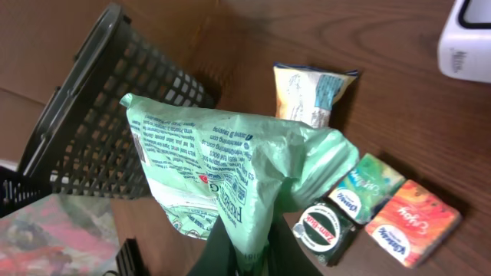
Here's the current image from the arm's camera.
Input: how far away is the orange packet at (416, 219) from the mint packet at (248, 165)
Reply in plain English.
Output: A straight line from the mint packet at (248, 165) to the orange packet at (416, 219) would be 250 mm long.
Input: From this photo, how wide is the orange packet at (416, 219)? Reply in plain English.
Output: A gripper closing on the orange packet at (416, 219) needs an opening of about 72 mm.
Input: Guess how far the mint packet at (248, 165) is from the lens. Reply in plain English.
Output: The mint packet at (248, 165) is at a depth of 79 mm.
